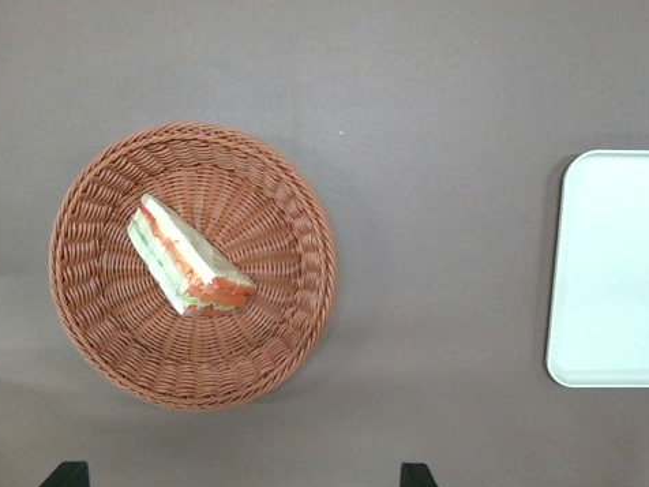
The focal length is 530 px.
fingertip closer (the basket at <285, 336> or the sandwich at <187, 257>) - the sandwich
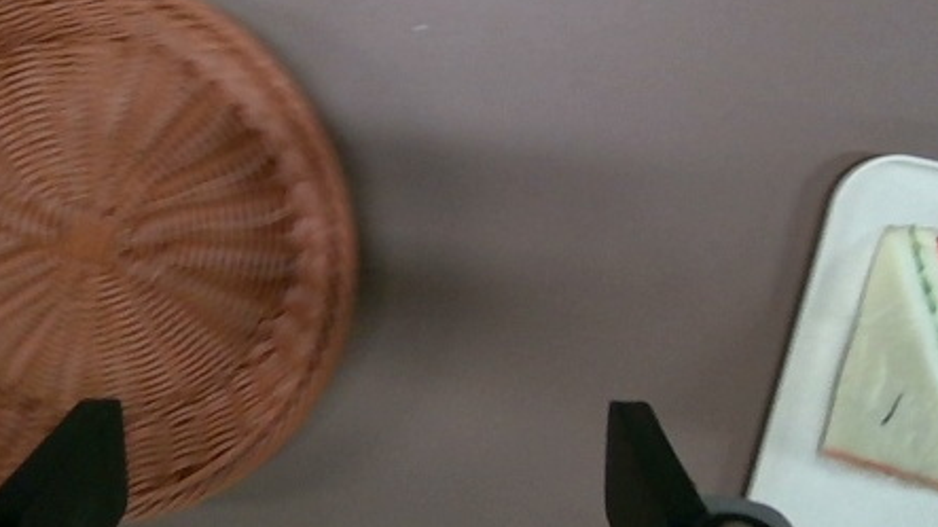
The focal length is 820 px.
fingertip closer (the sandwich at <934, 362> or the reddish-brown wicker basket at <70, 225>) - the reddish-brown wicker basket
